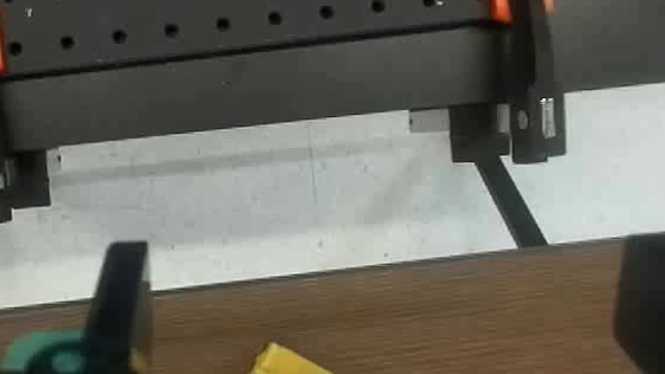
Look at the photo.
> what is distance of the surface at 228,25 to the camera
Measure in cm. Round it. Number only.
50
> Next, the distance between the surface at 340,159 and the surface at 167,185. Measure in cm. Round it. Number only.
24
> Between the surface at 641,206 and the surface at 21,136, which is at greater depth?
surface at 641,206
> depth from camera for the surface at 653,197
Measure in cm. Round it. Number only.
130
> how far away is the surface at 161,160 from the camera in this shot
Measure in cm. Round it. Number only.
117
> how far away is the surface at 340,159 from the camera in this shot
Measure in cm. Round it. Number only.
121
